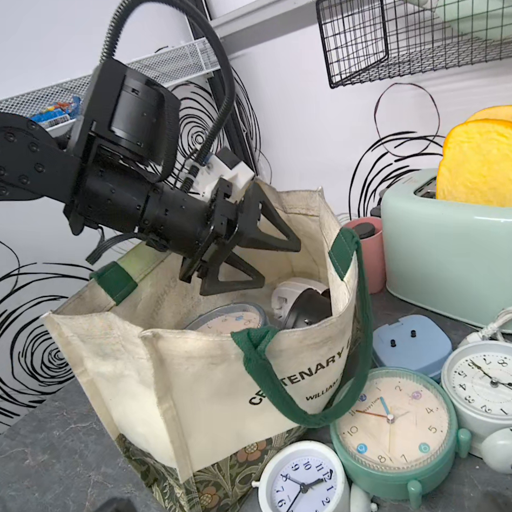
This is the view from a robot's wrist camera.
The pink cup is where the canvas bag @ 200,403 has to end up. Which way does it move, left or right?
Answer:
right
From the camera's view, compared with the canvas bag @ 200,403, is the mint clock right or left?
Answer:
right
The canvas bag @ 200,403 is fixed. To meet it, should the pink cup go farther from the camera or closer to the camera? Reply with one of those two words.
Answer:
closer
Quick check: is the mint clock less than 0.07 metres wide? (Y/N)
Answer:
N
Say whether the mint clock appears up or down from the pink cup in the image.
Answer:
down
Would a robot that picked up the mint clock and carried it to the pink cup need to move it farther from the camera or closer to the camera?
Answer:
farther
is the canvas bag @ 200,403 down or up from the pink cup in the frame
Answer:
down
